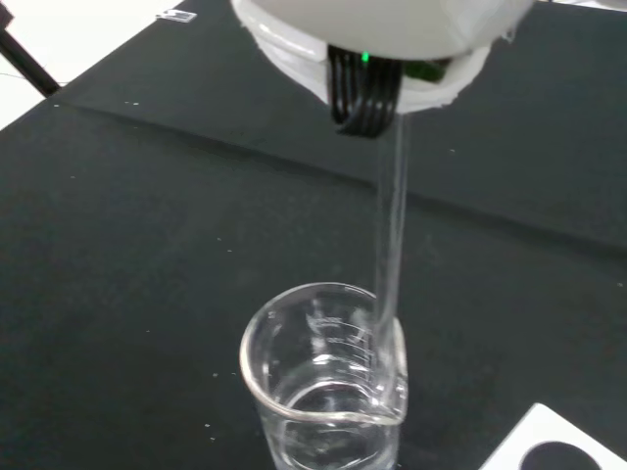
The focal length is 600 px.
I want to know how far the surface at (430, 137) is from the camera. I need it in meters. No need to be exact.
It's roughly 0.50 m from the lens.

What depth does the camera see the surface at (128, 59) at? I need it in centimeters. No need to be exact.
63 cm or so.

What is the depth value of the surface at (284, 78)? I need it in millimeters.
The camera is 577 mm from the surface at (284, 78).

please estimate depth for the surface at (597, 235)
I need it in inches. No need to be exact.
It's roughly 16 in from the lens.

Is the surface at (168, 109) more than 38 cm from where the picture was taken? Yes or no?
yes

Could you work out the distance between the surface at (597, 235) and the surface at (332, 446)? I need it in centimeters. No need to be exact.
Approximately 26 cm.

